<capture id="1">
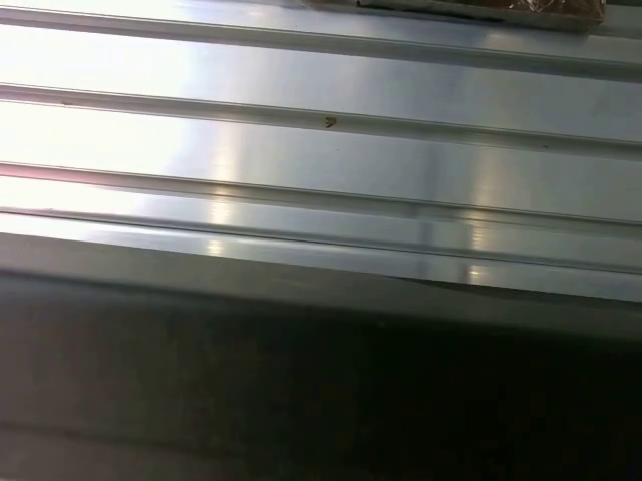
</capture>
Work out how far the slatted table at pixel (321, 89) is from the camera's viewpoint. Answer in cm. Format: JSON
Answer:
{"estimate_cm": 20.0}
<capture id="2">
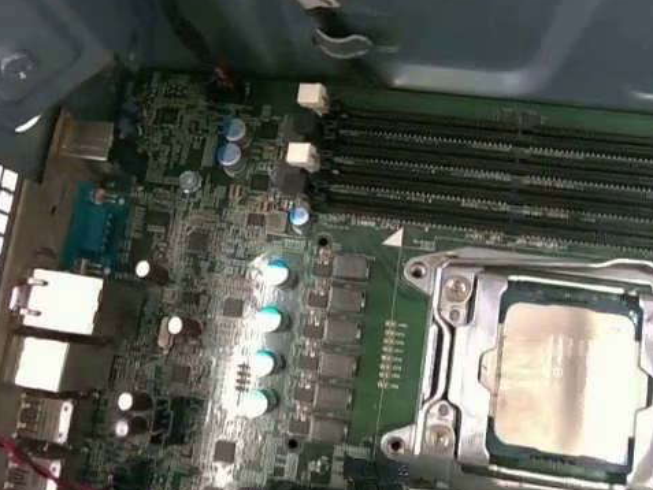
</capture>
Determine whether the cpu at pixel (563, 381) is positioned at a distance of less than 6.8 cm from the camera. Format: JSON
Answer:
{"estimate": false}
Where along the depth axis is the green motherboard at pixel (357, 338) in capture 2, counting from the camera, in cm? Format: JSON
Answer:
{"estimate_cm": 17.3}
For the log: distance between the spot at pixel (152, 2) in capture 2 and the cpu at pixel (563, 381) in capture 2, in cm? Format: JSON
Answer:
{"estimate_cm": 16.4}
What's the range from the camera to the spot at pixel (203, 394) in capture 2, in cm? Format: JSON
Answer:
{"estimate_cm": 17.8}
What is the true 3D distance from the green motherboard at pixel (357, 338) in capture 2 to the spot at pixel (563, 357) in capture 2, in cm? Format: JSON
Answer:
{"estimate_cm": 6.3}
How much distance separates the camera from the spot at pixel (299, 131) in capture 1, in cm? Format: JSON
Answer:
{"estimate_cm": 20.1}
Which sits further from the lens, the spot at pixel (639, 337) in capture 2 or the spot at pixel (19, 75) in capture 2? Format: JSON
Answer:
{"estimate": "spot at pixel (639, 337) in capture 2"}
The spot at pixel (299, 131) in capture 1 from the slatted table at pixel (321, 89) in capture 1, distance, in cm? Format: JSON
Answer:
{"estimate_cm": 2.4}
